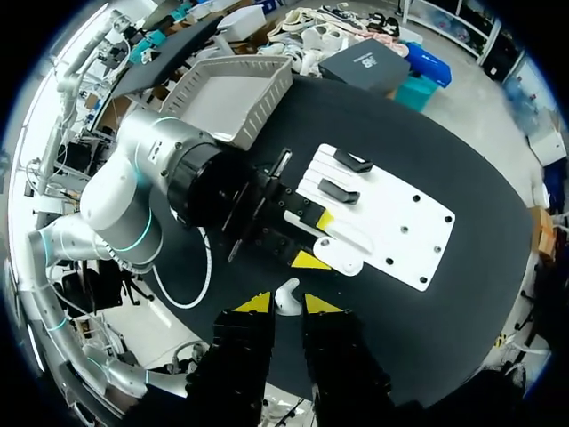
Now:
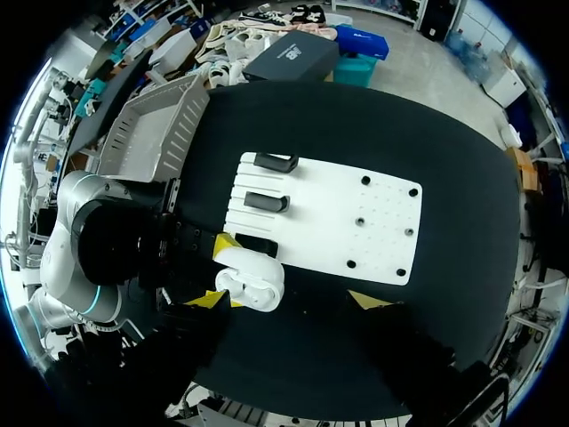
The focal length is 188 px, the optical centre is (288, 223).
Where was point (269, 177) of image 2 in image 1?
[341, 171]
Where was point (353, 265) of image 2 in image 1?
[391, 262]
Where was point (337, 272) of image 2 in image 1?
[376, 265]
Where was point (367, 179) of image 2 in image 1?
[417, 197]
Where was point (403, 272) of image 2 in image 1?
[424, 280]
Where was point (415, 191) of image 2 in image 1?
[449, 219]
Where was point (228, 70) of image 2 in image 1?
[302, 57]
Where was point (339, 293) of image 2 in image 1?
[372, 283]
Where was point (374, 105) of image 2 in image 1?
[435, 137]
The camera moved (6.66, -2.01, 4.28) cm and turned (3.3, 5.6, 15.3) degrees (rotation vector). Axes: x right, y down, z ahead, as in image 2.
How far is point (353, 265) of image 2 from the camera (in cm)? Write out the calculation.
Same point in image 1: (391, 262)
Lens distortion: too large to triangulate
Depth by eye ~ 24.2 cm
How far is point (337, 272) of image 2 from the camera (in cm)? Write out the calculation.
Same point in image 1: (376, 265)
Lens distortion: too large to triangulate
Depth by eye ~ 25.4 cm
